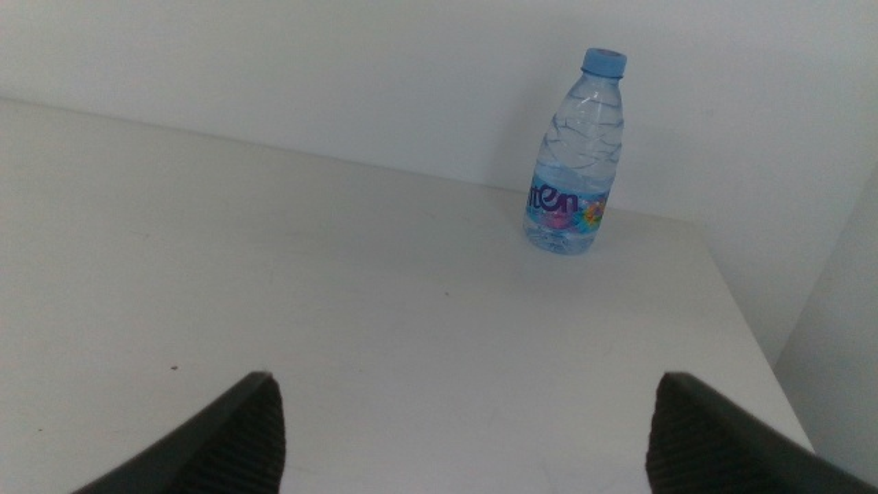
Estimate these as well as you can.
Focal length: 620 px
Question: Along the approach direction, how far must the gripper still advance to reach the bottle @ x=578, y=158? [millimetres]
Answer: 393 millimetres

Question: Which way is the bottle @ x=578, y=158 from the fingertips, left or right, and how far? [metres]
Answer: Right: 0.104 metres

